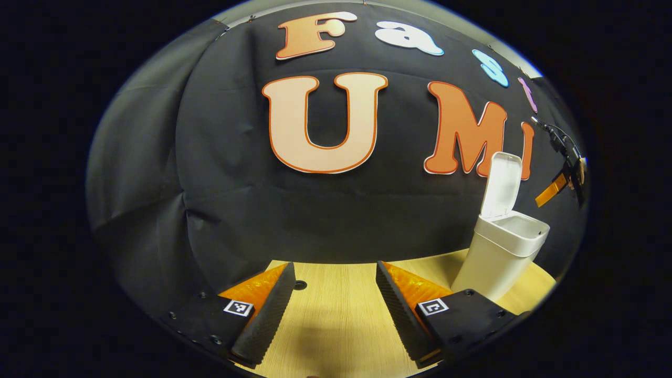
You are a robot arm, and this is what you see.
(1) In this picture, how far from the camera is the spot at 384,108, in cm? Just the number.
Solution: 38.9
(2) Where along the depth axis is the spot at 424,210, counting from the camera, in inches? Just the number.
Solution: 20.0
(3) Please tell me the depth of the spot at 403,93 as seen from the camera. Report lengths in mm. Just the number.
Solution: 365
